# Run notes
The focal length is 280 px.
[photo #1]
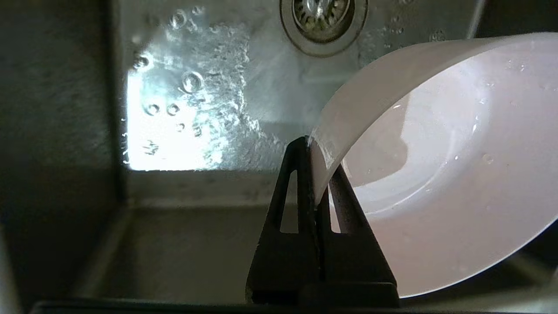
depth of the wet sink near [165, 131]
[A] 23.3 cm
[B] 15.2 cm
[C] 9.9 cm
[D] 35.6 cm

D

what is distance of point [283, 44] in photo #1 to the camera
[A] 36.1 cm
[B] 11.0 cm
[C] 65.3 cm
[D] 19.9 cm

A

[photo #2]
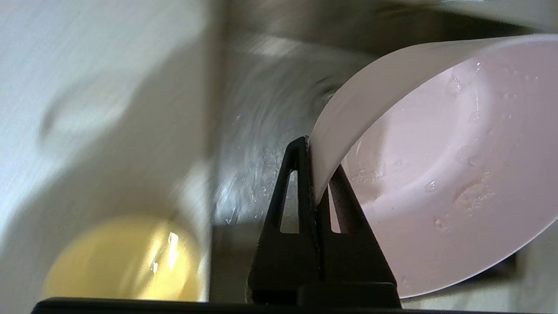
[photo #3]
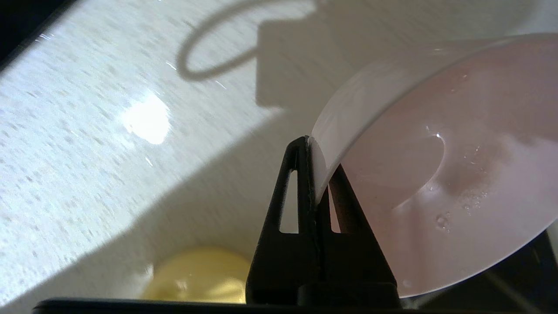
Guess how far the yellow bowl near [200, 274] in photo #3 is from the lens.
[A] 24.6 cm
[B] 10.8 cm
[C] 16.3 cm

A

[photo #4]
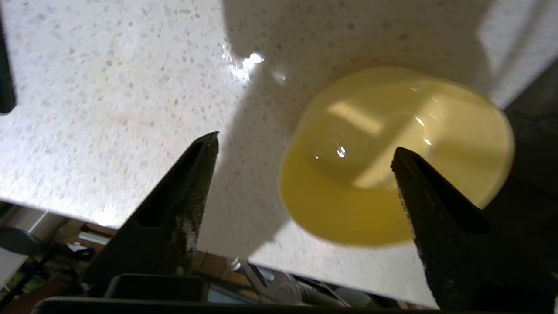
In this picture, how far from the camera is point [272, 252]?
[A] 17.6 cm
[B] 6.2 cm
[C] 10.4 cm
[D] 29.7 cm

D

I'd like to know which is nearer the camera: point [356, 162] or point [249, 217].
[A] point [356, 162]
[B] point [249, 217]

A

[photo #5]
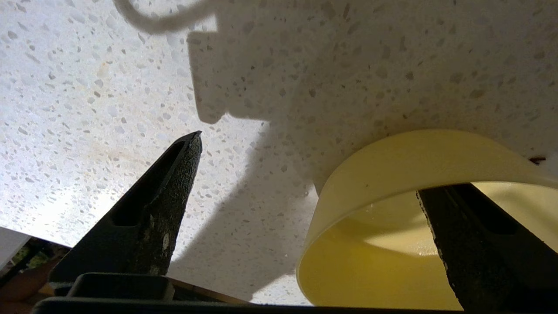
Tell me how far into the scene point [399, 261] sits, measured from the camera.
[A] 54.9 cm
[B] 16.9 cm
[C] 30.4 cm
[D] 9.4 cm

B

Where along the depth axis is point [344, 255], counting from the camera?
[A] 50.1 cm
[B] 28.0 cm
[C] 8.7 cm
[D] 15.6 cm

D

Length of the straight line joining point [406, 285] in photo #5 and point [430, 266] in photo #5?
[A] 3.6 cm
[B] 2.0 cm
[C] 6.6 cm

B

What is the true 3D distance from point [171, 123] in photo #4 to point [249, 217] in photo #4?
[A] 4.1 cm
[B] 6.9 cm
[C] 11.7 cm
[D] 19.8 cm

C

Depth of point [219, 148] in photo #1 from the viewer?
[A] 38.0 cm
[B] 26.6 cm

A

